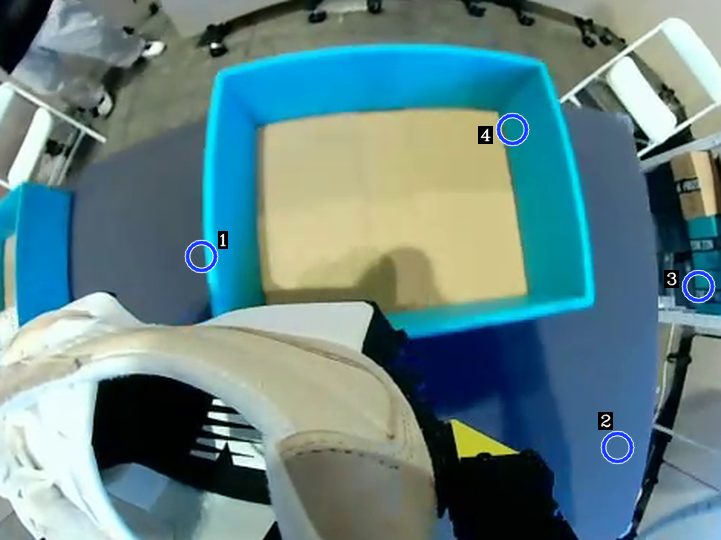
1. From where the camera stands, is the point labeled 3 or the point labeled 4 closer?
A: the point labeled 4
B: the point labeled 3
A
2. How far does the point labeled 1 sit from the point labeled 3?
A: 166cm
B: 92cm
A
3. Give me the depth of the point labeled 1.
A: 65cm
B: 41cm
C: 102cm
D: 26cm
B
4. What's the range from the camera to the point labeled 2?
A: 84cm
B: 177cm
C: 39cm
C
